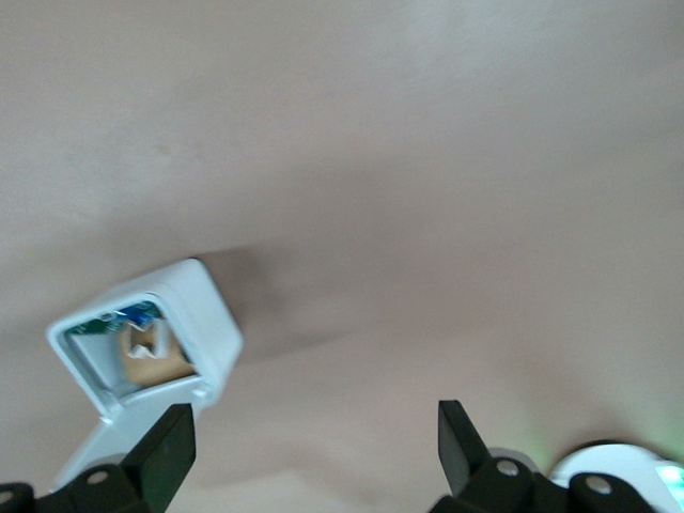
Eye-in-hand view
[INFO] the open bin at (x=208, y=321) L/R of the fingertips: left
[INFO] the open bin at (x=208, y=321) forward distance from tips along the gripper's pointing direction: 0.315 metres
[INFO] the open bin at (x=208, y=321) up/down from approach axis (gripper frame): down: 0.050 metres
